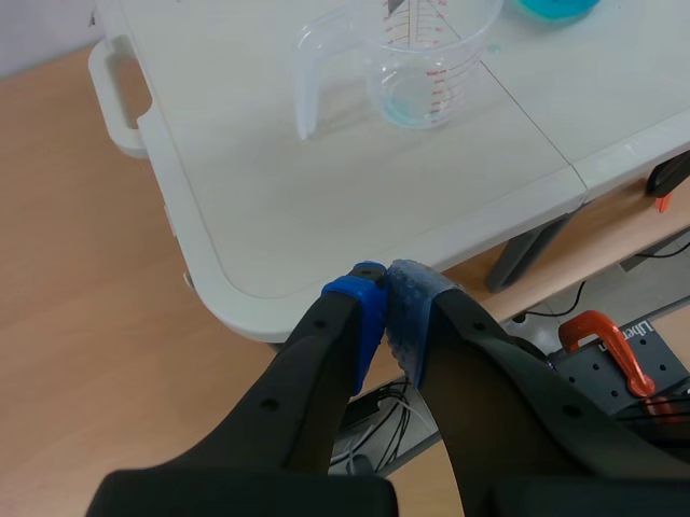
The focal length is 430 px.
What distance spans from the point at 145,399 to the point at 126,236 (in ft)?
0.739

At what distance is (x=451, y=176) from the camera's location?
305 millimetres

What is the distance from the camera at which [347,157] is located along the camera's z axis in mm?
316

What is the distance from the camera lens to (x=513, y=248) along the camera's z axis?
0.386 metres

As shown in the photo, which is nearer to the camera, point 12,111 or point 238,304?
point 238,304

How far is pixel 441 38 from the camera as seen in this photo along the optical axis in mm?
357

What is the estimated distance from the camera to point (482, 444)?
8.1 centimetres

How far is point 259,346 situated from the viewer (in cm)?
49.7

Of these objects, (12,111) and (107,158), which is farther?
(12,111)

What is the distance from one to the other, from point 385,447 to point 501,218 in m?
0.923

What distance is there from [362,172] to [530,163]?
0.399 ft

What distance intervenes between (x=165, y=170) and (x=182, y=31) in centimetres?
15.5

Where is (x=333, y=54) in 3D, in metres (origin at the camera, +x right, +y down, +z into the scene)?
(-0.010, -0.141, 0.280)

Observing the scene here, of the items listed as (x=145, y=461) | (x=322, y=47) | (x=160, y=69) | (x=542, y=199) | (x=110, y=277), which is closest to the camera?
(x=322, y=47)

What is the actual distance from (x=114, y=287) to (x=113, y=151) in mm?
225

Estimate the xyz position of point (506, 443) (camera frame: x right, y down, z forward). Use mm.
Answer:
(27, 31, 73)

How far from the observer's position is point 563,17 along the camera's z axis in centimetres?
35.4

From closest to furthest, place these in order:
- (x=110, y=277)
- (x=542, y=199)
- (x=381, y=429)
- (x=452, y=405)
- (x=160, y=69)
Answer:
(x=452, y=405) < (x=542, y=199) < (x=160, y=69) < (x=110, y=277) < (x=381, y=429)

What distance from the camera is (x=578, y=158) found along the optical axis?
11.94 inches

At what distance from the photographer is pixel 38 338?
0.527m

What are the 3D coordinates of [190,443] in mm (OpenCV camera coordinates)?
(-173, 193, 459)

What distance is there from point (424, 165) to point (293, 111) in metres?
0.113
